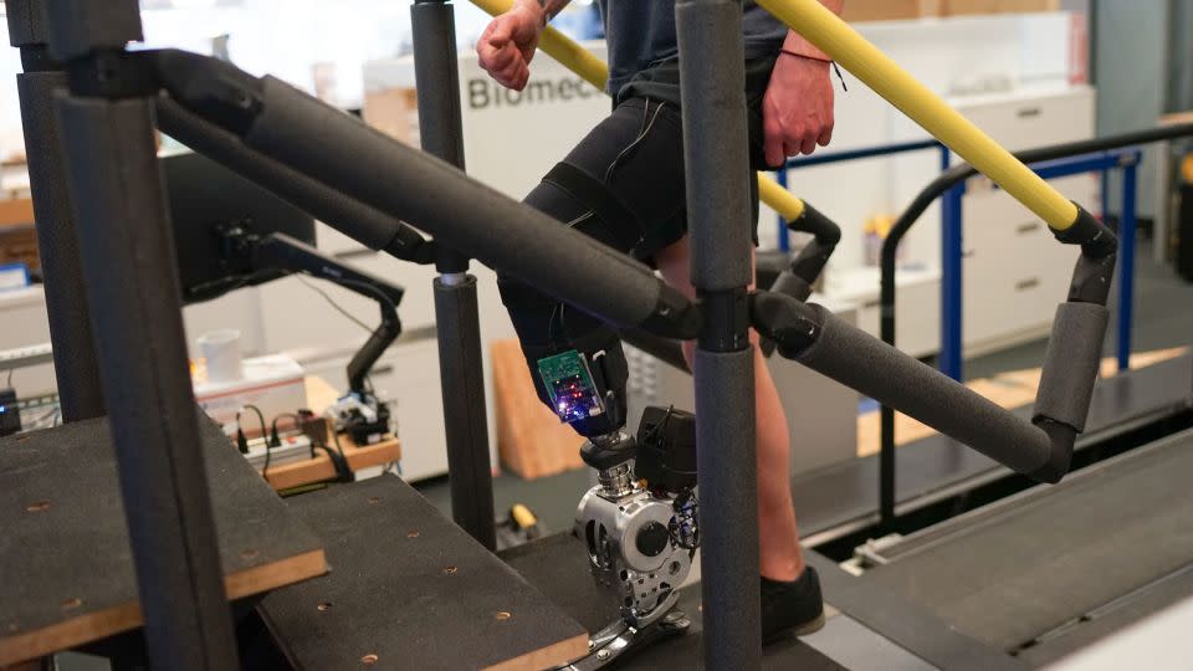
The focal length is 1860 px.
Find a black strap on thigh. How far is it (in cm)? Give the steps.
Location: (599, 205)
Endpoints: (556, 164), (636, 244)
Apparent size = √((636 - 556)² + (244 - 164)²) = 113 px
Real size ≈ 13.7 cm
Depth = focal length · real size / apparent size = 1860 · 13.7 / 113 = 225.5 cm
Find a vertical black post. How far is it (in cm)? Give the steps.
Location: (886, 409)
Endpoints: (886, 531), (889, 245)
Apparent size = √((889 - 886)² + (531 - 245)²) = 286 px
Real size ≈ 58.2 cm
Depth = focal length · real size / apparent size = 1860 · 58.2 / 286 = 378.5 cm
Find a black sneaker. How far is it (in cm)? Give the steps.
Location: (792, 607)
Endpoints: (762, 633), (819, 580)
Apparent size = √((819 - 762)² + (633 - 580)²) = 78 px
Real size ≈ 10.4 cm
Depth = focal length · real size / apparent size = 1860 · 10.4 / 78 = 248.0 cm
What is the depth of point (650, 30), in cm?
239.6
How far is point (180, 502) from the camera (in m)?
1.756
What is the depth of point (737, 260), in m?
1.904
